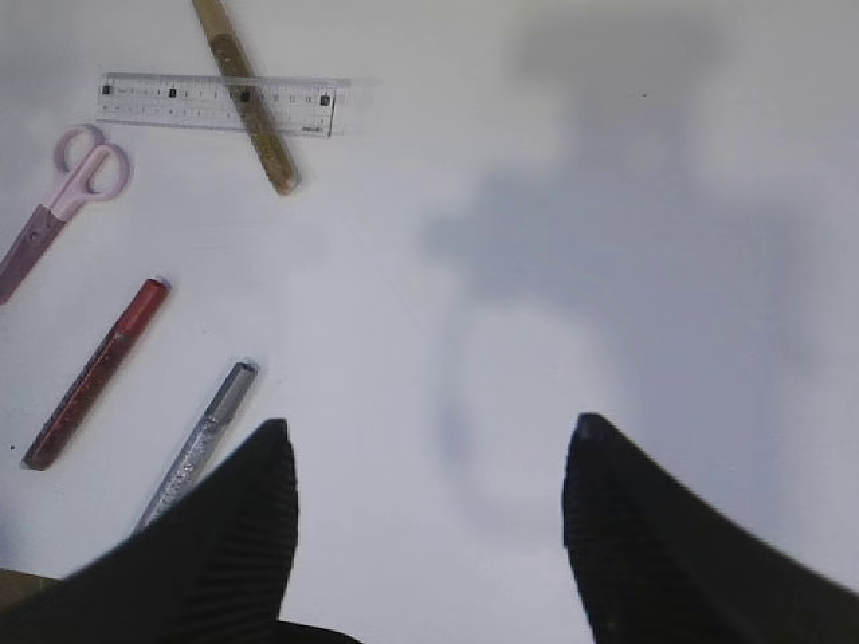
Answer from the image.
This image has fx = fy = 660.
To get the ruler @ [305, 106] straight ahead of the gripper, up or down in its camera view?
up
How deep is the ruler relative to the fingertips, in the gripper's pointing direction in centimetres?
approx. 27.2 centimetres
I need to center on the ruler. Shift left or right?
left
